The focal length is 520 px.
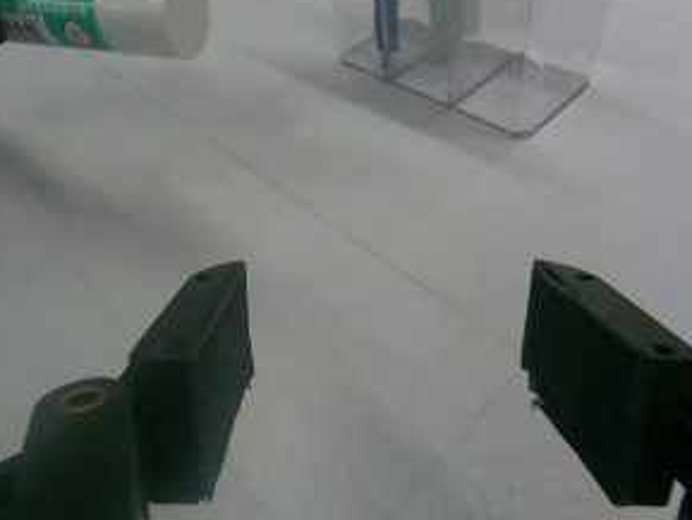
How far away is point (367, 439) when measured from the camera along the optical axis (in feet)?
0.532

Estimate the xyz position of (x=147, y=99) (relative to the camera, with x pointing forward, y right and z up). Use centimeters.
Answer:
(31.2, -11.9, 9.6)

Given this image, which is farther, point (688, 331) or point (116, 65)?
point (116, 65)

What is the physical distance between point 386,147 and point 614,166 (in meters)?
0.099

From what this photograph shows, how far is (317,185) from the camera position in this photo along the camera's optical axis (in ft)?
0.790

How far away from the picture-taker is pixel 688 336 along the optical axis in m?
0.168

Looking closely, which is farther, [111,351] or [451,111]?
[451,111]

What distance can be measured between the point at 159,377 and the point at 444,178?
0.184 meters

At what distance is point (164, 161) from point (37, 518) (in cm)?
24.3

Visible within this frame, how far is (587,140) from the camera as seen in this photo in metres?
0.233

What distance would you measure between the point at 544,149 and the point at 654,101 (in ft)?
0.198

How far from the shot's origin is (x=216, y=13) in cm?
37.1

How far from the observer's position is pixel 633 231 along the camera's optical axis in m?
0.198

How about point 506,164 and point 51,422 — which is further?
point 506,164

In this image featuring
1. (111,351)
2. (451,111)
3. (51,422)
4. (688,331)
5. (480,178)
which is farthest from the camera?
(451,111)

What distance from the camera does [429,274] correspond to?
19.9 centimetres

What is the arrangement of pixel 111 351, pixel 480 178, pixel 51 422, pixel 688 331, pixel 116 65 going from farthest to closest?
pixel 116 65, pixel 480 178, pixel 111 351, pixel 688 331, pixel 51 422

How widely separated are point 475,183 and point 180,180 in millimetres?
141

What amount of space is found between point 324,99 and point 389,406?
17.9 centimetres

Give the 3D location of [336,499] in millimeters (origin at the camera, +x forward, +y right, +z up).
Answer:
(152, -3, -71)

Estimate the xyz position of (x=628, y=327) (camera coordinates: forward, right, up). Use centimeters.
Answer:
(7.4, 4.0, -1.0)

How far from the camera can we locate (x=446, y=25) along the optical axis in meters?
0.228

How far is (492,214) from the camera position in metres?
0.214
